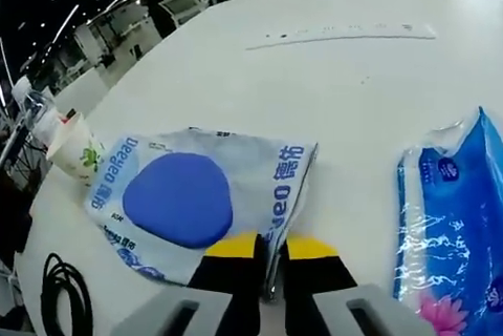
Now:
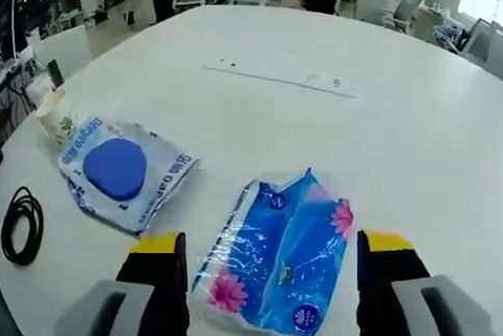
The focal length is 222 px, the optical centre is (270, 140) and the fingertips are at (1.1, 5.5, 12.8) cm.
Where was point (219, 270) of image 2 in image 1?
[419, 300]
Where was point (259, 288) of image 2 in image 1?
[478, 294]
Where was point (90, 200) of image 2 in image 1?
[149, 256]
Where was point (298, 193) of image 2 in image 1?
[484, 144]
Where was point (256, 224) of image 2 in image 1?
[442, 210]
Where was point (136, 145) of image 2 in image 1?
[200, 156]
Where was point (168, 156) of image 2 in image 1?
[260, 158]
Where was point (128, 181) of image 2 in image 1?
[206, 213]
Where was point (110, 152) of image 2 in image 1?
[161, 177]
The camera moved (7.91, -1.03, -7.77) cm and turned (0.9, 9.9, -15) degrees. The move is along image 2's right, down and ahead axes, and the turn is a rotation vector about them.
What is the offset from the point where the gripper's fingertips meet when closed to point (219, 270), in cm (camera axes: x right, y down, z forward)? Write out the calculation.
Same point in image 1: (419, 300)
Lens distortion: too large to triangulate
Estimated depth: about 15.5 cm
Right of the camera: about -4.2 cm
Down from the camera: about 10.6 cm
Offset = (right, down, depth) - fingertips = (-4.2, 10.6, 15.5) - (1.1, 5.5, 12.8) = (-5.3, 5.1, 2.7) cm
Between the fingers? no
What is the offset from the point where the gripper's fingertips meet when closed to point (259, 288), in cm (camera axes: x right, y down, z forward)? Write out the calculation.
Same point in image 1: (478, 294)
Lens distortion: too large to triangulate
Estimated depth: about 14.1 cm
Right of the camera: about -0.9 cm
Down from the camera: about 11.2 cm
Offset = (right, down, depth) - fingertips = (-0.9, 11.2, 14.1) - (1.1, 5.5, 12.8) = (-2.0, 5.7, 1.3) cm
Between the fingers? no
